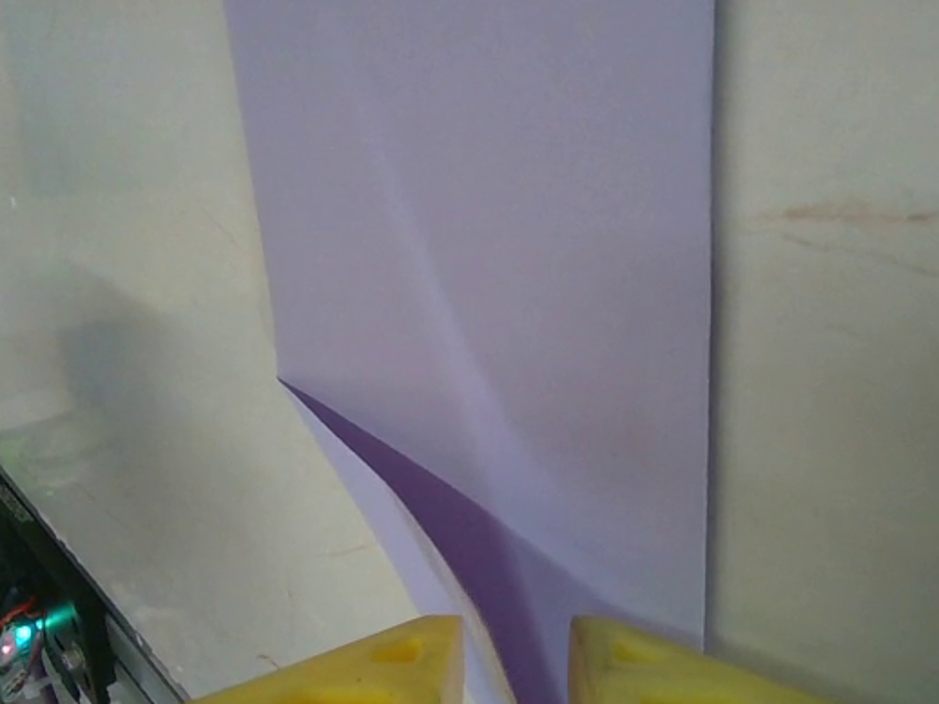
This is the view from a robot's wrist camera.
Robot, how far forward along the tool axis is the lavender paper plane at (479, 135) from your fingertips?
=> approx. 1.4 inches
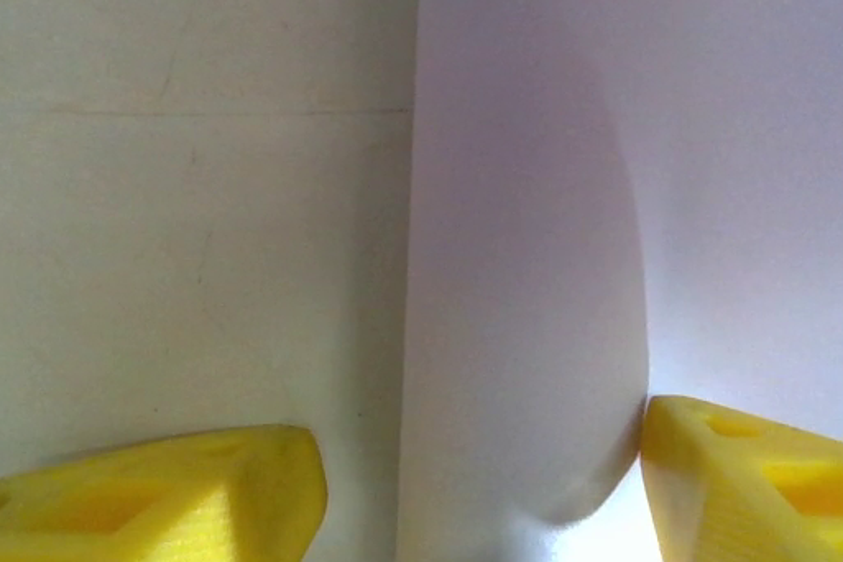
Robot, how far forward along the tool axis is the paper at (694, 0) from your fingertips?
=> approx. 0.7 inches
